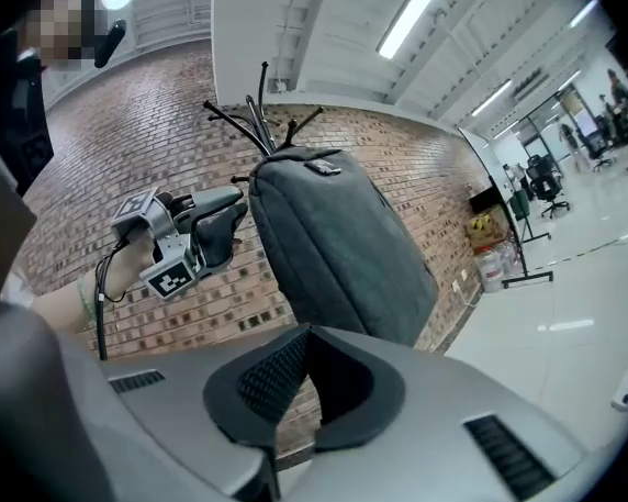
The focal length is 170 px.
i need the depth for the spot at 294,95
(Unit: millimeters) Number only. 1228
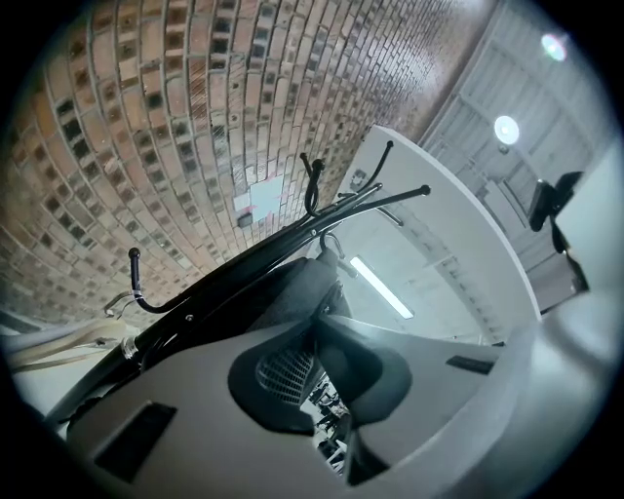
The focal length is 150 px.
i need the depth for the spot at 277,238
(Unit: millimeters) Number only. 254
